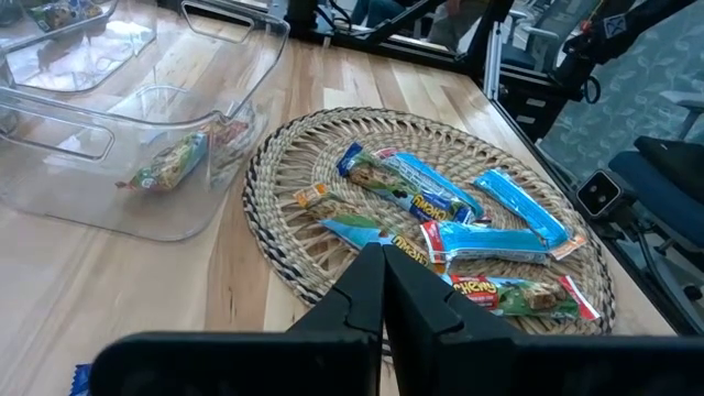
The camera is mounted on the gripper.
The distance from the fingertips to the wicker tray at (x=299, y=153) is 260mm.
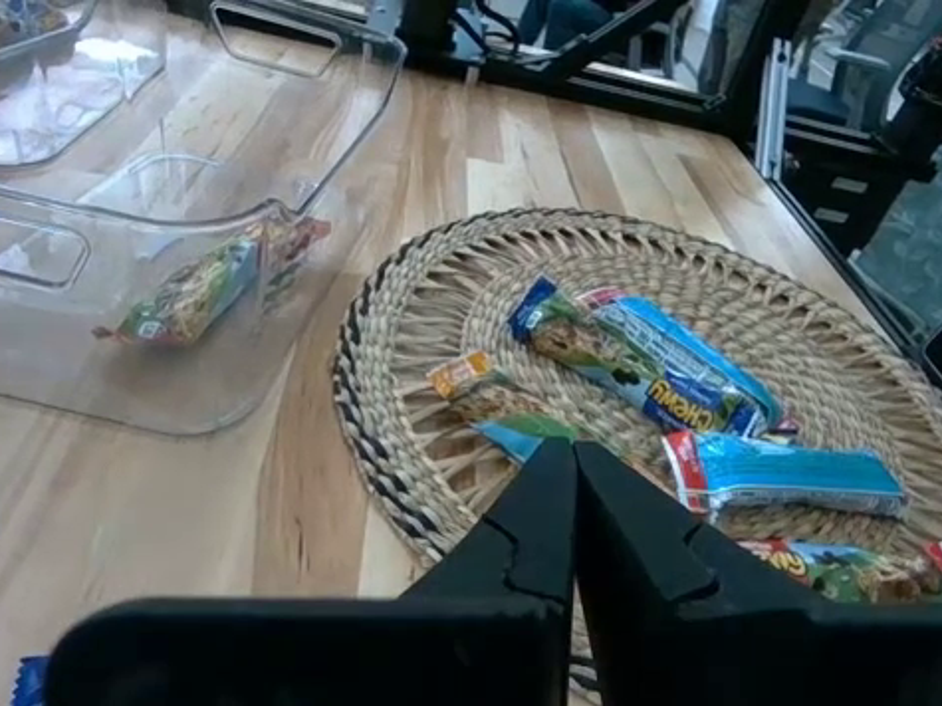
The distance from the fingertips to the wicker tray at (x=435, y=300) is 234mm.
